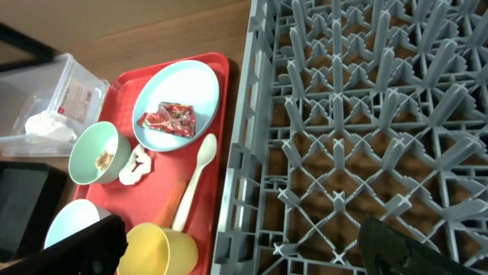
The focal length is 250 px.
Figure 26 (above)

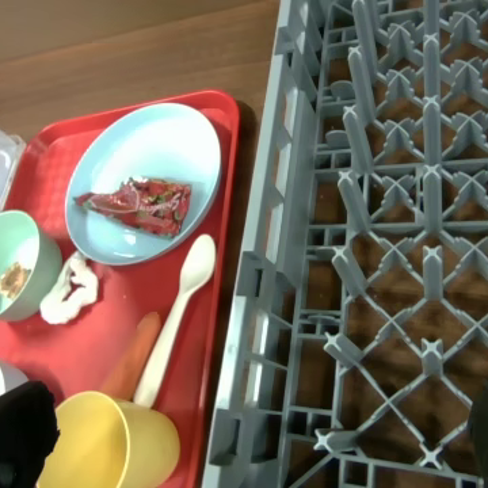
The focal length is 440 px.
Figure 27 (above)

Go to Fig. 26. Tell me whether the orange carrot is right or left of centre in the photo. Left
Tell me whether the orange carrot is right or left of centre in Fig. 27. Left
